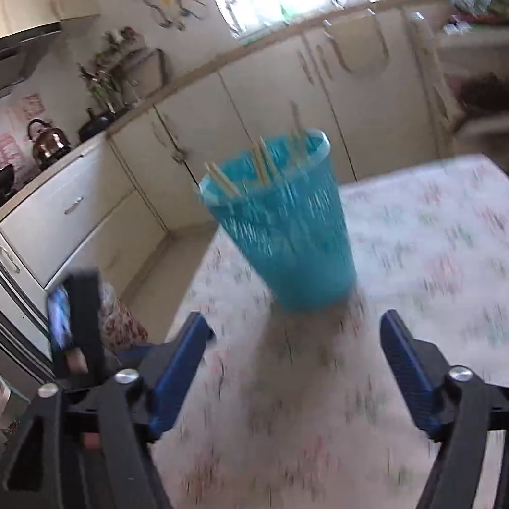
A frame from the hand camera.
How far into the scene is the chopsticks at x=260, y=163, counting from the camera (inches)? Maybe 12.9 in.
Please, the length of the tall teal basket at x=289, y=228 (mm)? My estimate is 204 mm.
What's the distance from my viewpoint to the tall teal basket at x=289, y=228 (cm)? The tall teal basket at x=289, y=228 sits about 25.6 cm away.
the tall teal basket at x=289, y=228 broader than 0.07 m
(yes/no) Yes.
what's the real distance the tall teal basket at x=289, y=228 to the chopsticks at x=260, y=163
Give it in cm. About 11.2 cm, straight-line.
